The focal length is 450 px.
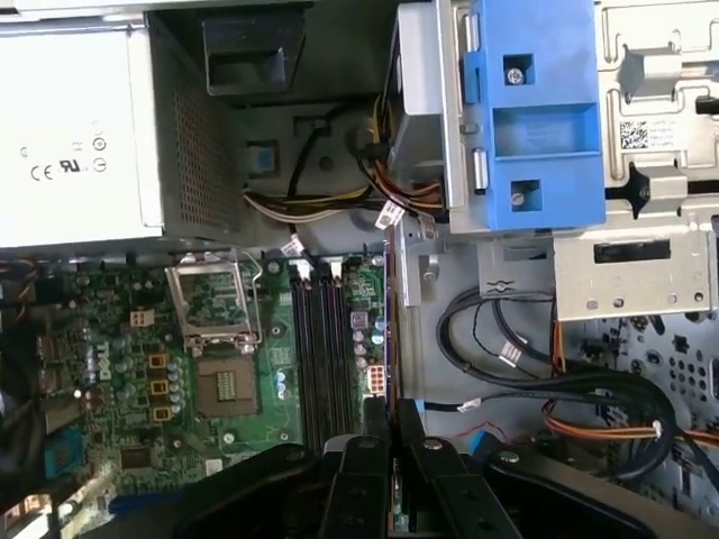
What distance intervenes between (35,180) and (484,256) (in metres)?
0.221

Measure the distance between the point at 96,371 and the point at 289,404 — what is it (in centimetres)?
13.7

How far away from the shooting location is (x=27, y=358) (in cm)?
25.1

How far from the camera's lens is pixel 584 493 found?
0.090 metres

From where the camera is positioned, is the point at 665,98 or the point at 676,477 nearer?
the point at 665,98

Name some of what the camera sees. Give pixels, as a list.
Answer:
- ram [388,326]

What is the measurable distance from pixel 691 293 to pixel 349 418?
21.3cm

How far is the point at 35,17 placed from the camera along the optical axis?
0.154 metres

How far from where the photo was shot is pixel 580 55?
0.152 metres

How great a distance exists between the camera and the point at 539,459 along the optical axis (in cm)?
10.4

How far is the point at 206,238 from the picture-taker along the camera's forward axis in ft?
0.695

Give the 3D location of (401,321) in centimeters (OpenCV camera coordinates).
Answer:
(2.9, 3.4, 31.9)

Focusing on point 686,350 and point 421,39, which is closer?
point 421,39

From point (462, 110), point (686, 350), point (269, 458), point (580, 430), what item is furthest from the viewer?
point (580, 430)

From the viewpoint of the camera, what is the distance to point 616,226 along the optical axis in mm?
163

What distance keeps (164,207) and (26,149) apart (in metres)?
0.054

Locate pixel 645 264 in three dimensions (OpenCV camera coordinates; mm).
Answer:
(106, -4, 163)

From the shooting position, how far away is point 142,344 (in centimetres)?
30.7
